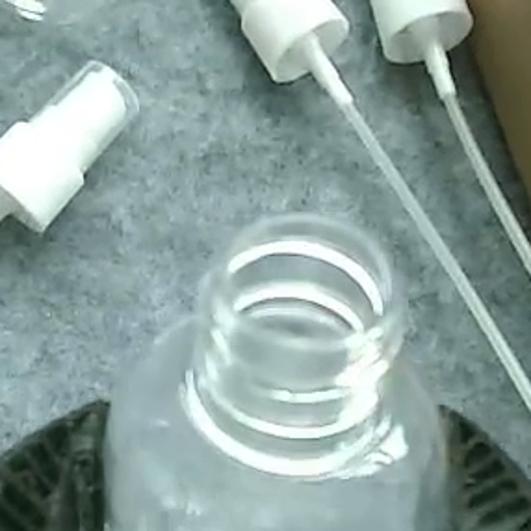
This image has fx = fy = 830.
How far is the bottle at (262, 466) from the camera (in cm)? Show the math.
Physical size ≈ 4.6 cm
Endpoints: (106, 466), (446, 466)
Apparent size = 446 - 106 = 340 px
Depth = focal length · physical size / apparent size = 830 · 4.6 / 340 = 11.2 cm
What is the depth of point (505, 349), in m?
0.19
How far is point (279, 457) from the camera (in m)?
0.11
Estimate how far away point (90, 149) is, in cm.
20.4
